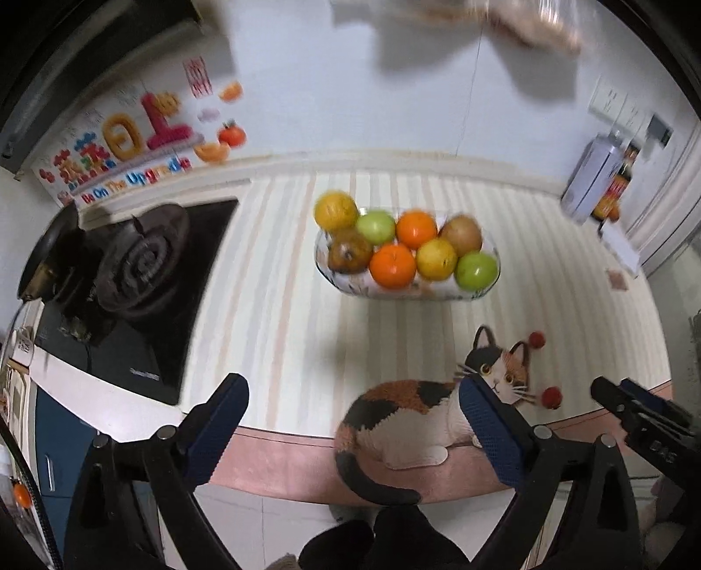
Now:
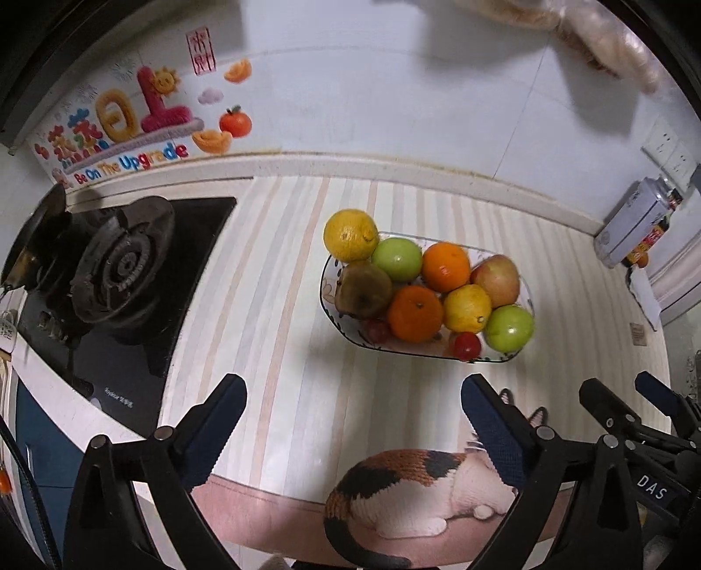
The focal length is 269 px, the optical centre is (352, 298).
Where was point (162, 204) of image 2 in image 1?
[175, 209]
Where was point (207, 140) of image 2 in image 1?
[207, 152]
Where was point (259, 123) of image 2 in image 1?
[252, 134]
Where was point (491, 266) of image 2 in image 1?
[453, 223]
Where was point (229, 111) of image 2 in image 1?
[225, 125]
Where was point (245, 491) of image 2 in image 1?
[262, 436]
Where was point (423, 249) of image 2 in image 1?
[396, 217]
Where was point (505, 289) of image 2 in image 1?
[467, 239]
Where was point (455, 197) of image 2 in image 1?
[424, 176]
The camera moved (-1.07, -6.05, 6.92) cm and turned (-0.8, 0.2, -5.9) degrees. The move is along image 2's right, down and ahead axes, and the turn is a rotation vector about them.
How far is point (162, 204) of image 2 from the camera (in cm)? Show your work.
In image 1: (175, 209)
Lens distortion: too large to triangulate
Estimated depth: about 34.8 cm
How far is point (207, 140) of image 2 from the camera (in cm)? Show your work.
In image 1: (207, 152)
Lens distortion: too large to triangulate
Estimated depth: about 37.7 cm
